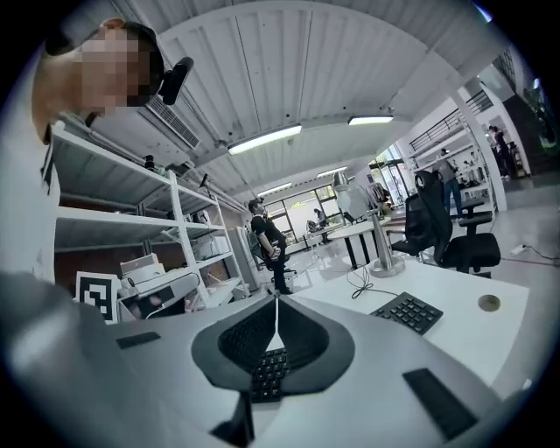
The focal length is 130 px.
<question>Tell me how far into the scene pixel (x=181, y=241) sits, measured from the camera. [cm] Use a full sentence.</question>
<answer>Measured from the camera, pixel (x=181, y=241) is 98.8 cm away.</answer>
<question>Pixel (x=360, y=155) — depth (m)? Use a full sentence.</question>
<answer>Relative to the camera, pixel (x=360, y=155) sits at a depth of 3.602 m.</answer>
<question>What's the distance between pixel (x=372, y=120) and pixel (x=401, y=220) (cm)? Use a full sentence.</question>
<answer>The distance separating pixel (x=372, y=120) and pixel (x=401, y=220) is roughly 323.4 cm.</answer>
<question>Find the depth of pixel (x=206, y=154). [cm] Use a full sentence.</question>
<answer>The z-distance from the camera to pixel (x=206, y=154) is 199.3 cm.</answer>
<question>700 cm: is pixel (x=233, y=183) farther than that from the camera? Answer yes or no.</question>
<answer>no</answer>
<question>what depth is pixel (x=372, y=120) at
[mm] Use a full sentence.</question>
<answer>The range from the camera to pixel (x=372, y=120) is 1730 mm.</answer>
